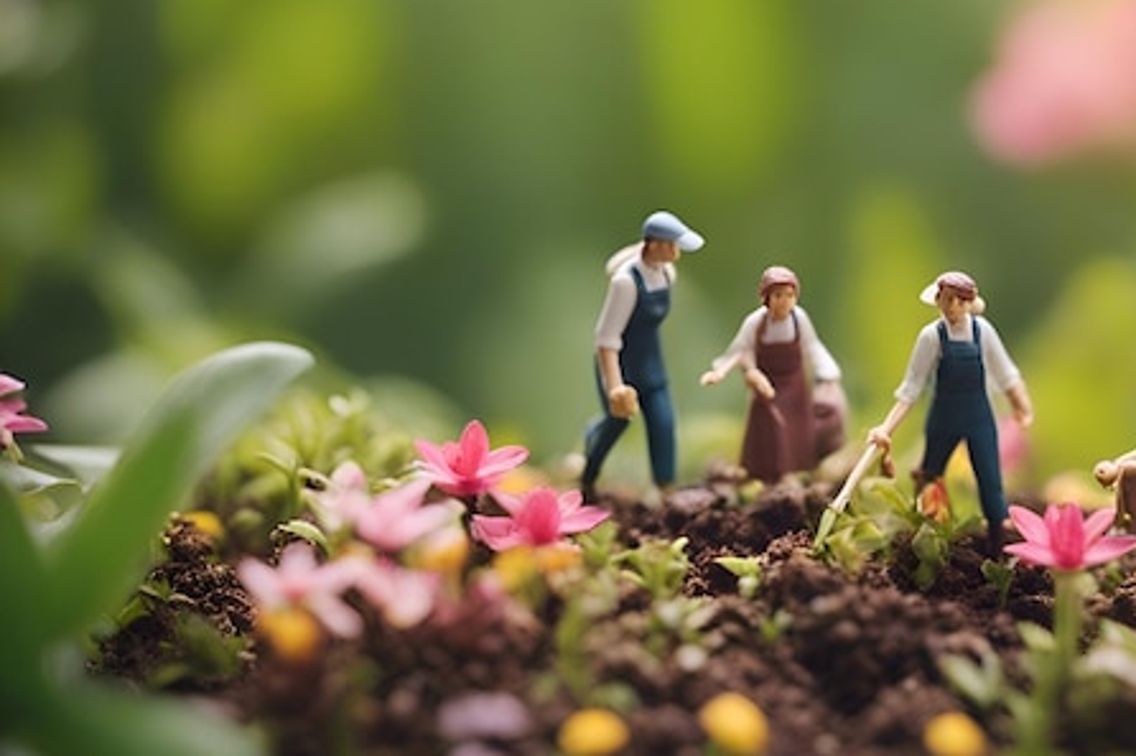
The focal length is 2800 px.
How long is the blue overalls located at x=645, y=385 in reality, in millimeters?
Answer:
18 mm
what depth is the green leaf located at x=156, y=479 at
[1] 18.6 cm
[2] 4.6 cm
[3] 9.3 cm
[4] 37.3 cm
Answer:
1
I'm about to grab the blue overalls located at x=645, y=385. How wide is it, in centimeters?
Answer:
0.6 cm
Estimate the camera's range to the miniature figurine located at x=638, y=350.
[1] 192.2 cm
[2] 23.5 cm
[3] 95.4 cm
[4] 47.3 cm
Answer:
2
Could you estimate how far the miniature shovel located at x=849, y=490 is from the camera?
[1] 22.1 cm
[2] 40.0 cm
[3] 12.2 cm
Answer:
1
